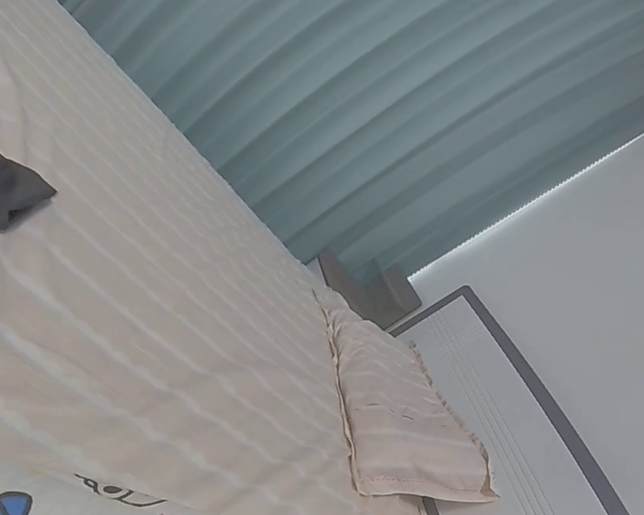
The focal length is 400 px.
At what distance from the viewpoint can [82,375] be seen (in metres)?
0.369

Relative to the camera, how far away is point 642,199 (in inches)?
53.48

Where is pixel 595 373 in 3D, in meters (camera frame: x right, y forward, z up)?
(0.762, 0.945, -0.282)

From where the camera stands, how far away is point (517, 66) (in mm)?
1524

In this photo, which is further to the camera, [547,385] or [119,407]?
[547,385]

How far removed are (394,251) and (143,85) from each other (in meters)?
1.242

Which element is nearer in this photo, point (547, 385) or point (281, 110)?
point (547, 385)

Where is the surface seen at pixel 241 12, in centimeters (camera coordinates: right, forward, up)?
(-28.0, 137.4, 87.5)

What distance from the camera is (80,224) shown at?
538 millimetres

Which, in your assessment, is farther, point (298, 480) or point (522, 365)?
point (522, 365)

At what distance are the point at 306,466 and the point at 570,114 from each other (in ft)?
5.936

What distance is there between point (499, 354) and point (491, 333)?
11.3cm

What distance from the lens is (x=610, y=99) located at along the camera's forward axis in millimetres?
1586

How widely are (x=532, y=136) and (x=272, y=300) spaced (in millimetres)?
1397

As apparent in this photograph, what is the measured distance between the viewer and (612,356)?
951mm

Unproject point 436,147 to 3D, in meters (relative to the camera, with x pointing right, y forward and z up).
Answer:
(0.460, 1.665, 0.466)

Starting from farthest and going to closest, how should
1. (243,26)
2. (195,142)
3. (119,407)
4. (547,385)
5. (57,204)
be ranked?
(195,142) > (243,26) > (547,385) > (57,204) > (119,407)

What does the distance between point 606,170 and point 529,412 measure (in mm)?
1288

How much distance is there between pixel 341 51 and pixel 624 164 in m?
1.294

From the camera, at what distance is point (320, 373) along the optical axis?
921 millimetres

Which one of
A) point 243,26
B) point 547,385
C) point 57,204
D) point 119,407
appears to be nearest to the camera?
point 119,407

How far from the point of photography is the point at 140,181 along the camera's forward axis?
79.0 cm

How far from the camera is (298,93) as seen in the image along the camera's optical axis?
1519mm
